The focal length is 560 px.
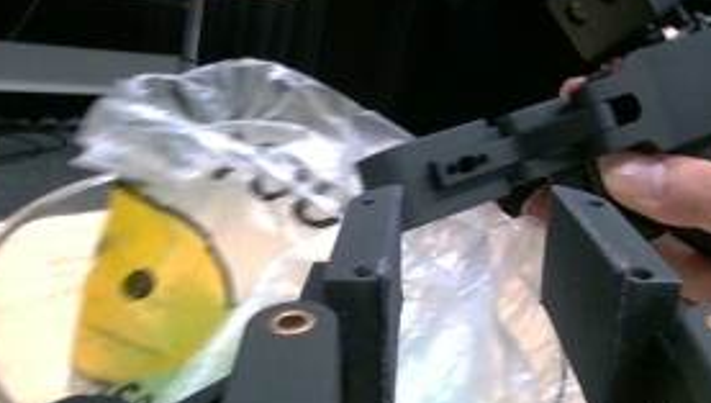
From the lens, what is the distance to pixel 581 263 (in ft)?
0.28

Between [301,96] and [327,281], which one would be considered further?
[301,96]

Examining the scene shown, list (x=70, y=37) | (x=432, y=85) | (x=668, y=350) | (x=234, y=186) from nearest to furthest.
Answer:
1. (x=668, y=350)
2. (x=234, y=186)
3. (x=432, y=85)
4. (x=70, y=37)

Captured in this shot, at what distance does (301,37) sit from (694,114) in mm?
2755

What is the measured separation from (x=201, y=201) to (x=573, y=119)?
100 millimetres

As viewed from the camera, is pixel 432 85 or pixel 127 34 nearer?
pixel 432 85

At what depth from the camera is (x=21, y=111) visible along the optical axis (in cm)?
222.5

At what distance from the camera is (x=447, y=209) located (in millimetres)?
156

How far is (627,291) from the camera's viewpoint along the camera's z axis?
0.228ft

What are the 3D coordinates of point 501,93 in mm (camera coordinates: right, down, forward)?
(422, -310, 1561)

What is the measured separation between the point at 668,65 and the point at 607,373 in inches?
4.30

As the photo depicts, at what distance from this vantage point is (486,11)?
5.172 feet

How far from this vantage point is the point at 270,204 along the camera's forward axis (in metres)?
0.14

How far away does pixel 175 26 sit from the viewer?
2342 mm

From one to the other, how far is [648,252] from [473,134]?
3.38 inches

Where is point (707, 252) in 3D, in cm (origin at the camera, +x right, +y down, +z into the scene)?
(11.5, 1.7, 16.9)

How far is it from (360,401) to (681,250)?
0.14 metres

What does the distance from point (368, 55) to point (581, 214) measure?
1.72 m

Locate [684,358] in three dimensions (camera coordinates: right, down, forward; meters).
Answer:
(0.040, 0.019, 0.064)

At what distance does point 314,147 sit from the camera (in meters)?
0.15

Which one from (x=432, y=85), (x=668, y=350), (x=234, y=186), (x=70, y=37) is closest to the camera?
(x=668, y=350)

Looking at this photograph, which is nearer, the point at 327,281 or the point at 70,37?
the point at 327,281

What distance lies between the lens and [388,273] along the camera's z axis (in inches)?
3.08
